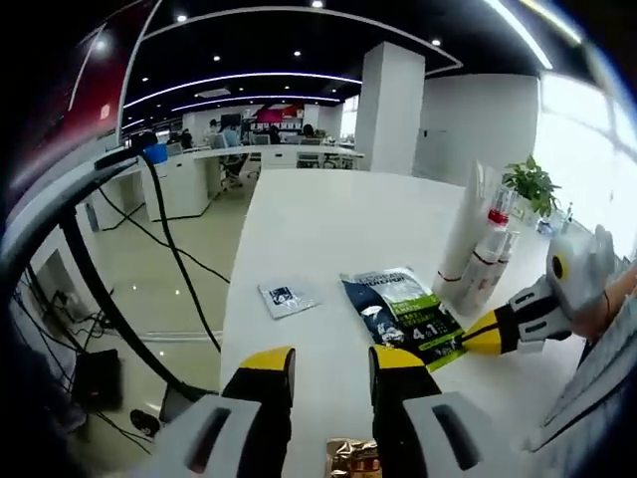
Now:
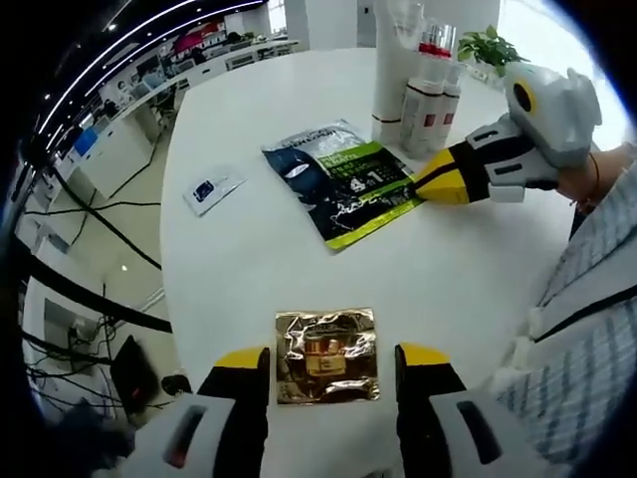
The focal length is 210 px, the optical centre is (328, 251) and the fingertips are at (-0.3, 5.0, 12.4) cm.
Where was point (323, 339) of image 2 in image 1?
[368, 460]
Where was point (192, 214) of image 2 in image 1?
[267, 313]
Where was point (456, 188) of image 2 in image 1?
[493, 344]
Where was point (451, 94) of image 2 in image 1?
[503, 259]
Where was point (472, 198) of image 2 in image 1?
[503, 350]
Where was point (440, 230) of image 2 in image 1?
[475, 375]
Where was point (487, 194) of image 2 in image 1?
[515, 347]
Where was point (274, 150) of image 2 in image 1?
[352, 283]
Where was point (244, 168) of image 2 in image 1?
[322, 290]
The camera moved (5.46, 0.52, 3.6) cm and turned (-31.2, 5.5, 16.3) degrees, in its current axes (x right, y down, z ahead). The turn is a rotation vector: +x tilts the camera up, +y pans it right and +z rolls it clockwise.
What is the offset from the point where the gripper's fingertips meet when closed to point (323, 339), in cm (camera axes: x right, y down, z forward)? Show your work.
In image 1: (368, 460)
Lens distortion: too large to triangulate
Depth by eye ≈ 12.0 cm
Right of the camera ≈ -0.3 cm
Down from the camera ≈ 5.3 cm
Offset = (right, down, depth) - fingertips = (-0.3, 5.3, 12.0) - (-0.3, 5.0, 12.4) = (0.0, 0.3, -0.4) cm
Is that point where the fingertips would close? yes
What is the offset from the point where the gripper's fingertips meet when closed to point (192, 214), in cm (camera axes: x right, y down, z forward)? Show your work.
In image 1: (267, 313)
Lens distortion: too large to triangulate
Depth by eye ≈ 17.7 cm
Right of the camera ≈ -13.6 cm
Down from the camera ≈ -3.7 cm
Offset = (right, down, depth) - fingertips = (-13.6, -3.7, 17.7) - (-0.3, 5.0, 12.4) = (-13.3, -8.7, 5.3) cm
Is that point where the fingertips would close? no
